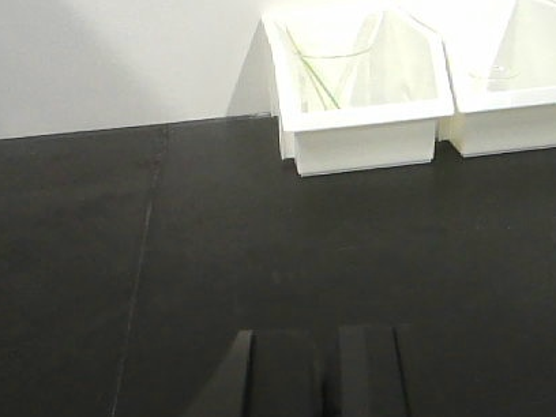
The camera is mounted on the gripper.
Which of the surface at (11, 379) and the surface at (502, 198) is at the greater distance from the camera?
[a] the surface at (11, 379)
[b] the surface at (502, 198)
[b] the surface at (502, 198)
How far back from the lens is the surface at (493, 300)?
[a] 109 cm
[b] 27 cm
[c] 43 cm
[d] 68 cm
[c] 43 cm
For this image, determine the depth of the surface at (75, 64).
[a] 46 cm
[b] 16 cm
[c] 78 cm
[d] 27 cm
[c] 78 cm
